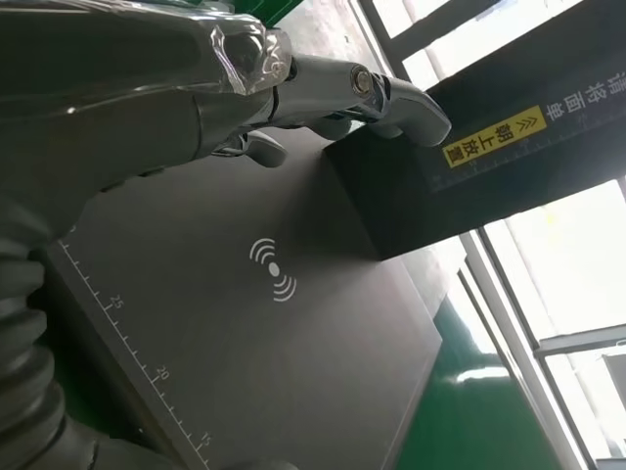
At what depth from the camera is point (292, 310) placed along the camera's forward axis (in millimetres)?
340

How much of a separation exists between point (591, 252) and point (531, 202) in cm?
263.1

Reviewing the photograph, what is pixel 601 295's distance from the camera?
2566mm

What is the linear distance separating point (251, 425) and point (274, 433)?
0.021 m

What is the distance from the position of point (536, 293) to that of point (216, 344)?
2.995m

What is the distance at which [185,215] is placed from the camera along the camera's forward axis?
285mm

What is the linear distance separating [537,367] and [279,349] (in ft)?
10.342

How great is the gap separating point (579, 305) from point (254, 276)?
2.980m

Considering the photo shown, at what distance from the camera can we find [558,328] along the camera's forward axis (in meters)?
2.782

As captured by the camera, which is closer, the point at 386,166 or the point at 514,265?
the point at 386,166

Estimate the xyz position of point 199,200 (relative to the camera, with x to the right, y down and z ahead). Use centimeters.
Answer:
(-7.9, -2.4, 29.9)

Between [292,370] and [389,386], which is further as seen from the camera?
[389,386]

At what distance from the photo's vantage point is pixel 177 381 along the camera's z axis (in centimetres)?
24.3

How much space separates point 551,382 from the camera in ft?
9.637

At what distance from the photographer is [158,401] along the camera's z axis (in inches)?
9.13

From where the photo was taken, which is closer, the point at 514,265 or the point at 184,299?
the point at 184,299

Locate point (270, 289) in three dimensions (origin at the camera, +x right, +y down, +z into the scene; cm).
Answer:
(-3.2, 4.2, 32.8)

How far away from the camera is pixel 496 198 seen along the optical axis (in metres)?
0.378

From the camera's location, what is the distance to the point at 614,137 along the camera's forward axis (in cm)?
31.5

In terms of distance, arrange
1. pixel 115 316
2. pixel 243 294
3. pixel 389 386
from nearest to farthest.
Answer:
1. pixel 115 316
2. pixel 243 294
3. pixel 389 386

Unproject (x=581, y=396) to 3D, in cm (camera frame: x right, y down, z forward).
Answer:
(193.7, 116.2, 291.6)

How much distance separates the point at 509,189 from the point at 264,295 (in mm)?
234

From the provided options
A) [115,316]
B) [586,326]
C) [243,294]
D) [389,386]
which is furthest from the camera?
[586,326]
